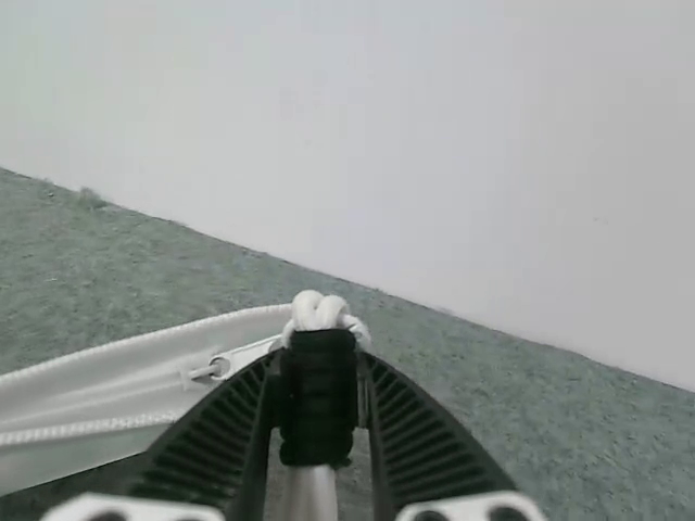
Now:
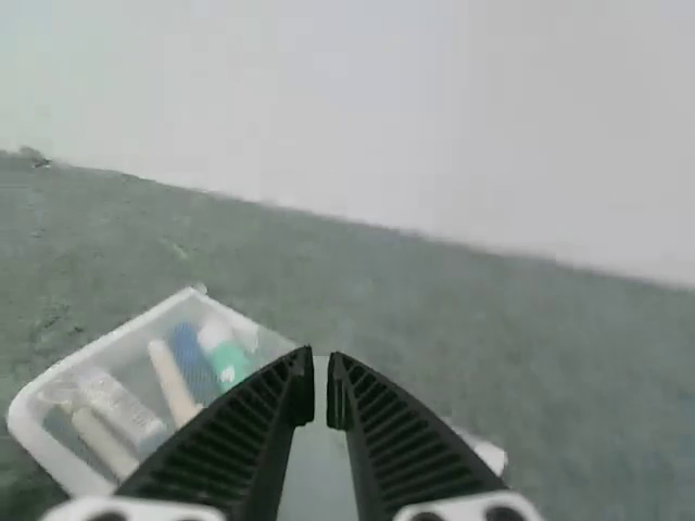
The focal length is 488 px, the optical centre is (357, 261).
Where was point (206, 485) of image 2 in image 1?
on the gripper
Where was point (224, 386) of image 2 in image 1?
hidden
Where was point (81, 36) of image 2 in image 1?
[148, 93]
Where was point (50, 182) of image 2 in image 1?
[105, 226]
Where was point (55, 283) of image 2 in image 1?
[104, 340]
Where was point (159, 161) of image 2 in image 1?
[208, 212]
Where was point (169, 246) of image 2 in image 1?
[212, 305]
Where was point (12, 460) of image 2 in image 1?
out of view
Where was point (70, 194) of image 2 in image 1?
[122, 241]
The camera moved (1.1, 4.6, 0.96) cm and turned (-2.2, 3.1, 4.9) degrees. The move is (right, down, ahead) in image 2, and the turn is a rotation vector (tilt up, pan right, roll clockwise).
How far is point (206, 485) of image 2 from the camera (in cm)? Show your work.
In image 1: it moves with the camera, so can't triangulate
Estimated depth ≈ 8.9 cm
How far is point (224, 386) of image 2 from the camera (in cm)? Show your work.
In image 1: hidden, so can't triangulate
Estimated depth ≈ 27.4 cm
